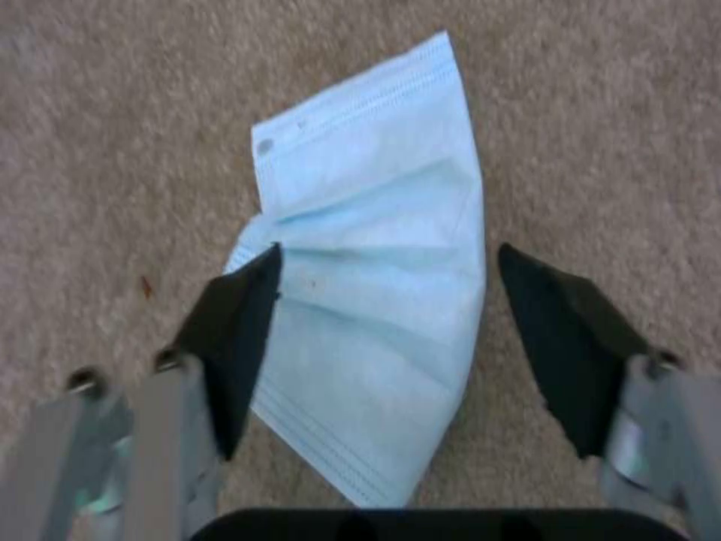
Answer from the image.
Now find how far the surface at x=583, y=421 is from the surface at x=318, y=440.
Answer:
approx. 10.3 cm
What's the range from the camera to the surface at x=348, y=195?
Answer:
approx. 15.7 cm
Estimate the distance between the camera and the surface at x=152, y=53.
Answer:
approx. 20.6 cm
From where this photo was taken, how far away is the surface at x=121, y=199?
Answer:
approx. 19.6 cm
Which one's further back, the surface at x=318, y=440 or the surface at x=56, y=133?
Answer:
the surface at x=56, y=133
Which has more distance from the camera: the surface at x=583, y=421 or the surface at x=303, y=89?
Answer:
the surface at x=303, y=89
